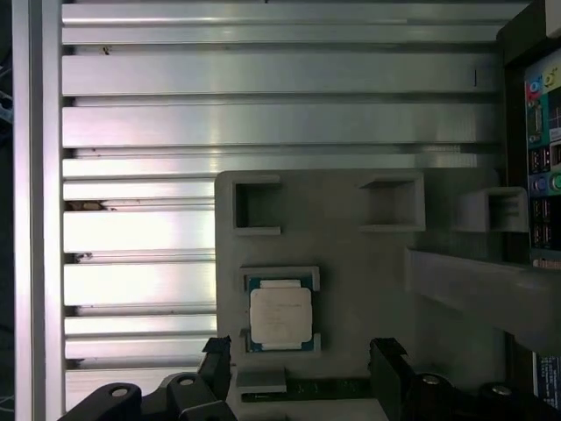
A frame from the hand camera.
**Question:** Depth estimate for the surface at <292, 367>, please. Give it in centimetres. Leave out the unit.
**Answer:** 25.6

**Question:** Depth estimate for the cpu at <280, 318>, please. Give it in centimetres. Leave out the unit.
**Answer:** 24.1

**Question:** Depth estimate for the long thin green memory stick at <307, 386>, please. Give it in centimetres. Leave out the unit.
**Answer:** 24.8

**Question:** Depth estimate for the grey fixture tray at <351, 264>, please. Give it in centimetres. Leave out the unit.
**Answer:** 25.8

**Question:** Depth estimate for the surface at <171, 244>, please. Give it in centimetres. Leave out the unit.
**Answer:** 26.2

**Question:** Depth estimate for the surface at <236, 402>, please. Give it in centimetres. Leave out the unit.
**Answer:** 25.1

